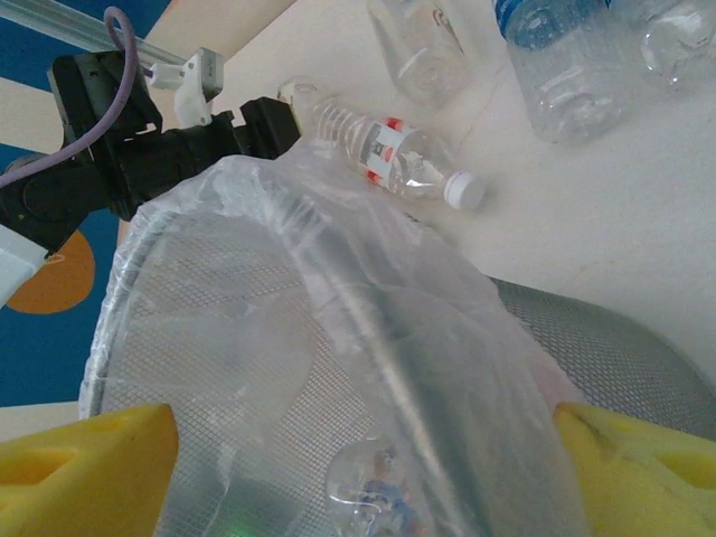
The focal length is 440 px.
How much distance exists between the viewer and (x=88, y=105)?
0.35 m

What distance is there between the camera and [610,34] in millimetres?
286

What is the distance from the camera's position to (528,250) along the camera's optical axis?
0.35m

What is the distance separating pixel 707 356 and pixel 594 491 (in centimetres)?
24.9

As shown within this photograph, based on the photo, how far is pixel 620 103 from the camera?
300 millimetres

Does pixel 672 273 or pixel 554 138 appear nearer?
pixel 672 273

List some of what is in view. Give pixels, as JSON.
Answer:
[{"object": "bottle", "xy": [375, 498]}]

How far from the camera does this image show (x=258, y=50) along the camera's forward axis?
0.75 m

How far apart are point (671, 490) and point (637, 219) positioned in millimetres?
285

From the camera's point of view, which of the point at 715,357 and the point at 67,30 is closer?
the point at 715,357

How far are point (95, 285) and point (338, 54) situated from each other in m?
0.57

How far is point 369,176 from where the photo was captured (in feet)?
1.40

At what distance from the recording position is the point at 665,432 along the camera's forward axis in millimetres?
78

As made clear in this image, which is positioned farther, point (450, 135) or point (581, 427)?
point (450, 135)

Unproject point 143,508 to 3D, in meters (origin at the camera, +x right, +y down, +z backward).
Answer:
(-0.040, 0.045, -0.082)

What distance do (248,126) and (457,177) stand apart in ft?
0.70

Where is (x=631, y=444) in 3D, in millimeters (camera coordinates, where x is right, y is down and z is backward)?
(46, 29, -72)

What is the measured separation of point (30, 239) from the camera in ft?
1.10
